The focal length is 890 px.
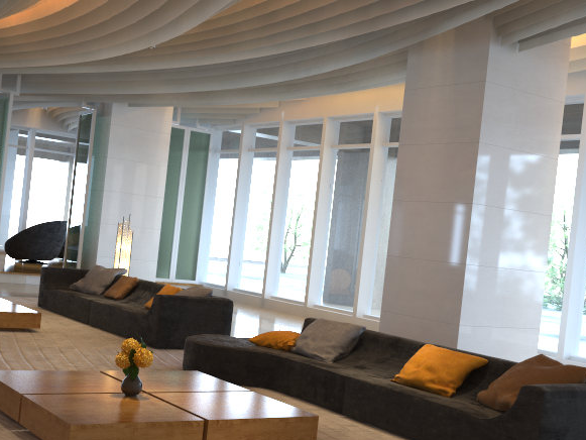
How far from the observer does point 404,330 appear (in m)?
9.69

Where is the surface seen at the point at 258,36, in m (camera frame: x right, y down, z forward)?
(-0.40, -2.17, 10.74)

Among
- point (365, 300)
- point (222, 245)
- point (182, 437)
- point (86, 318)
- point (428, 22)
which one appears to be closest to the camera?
point (182, 437)

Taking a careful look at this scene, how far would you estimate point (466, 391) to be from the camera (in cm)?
645

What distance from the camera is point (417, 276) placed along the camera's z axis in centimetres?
962

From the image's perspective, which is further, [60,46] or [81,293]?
[60,46]

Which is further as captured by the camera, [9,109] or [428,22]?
[9,109]

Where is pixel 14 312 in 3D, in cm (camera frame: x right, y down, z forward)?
(-297, 99, 964)

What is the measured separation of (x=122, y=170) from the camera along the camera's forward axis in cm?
1717

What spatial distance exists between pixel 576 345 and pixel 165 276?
9.54m

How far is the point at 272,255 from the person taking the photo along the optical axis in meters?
16.6

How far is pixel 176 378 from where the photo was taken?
252 inches

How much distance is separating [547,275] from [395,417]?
5.90 metres

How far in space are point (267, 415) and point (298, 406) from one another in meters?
1.61

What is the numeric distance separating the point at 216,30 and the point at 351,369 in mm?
5715

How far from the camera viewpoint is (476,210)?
9089 mm

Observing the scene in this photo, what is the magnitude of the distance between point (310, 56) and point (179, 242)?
774cm

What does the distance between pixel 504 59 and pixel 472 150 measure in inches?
40.0

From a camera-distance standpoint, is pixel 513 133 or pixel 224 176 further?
pixel 224 176

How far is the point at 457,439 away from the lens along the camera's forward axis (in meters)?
5.71

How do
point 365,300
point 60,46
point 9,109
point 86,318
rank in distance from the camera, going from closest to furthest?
1. point 86,318
2. point 60,46
3. point 365,300
4. point 9,109

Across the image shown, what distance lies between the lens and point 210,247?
1886cm

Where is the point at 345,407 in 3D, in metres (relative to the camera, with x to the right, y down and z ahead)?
(0.40, 1.41, 6.70)
